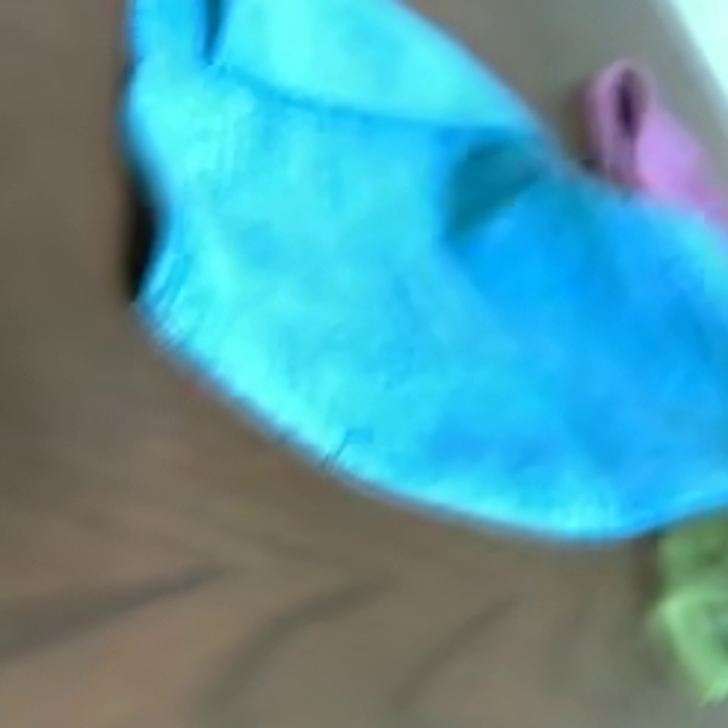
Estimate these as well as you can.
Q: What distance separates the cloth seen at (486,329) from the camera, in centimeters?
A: 37
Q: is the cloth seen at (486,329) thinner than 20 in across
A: yes
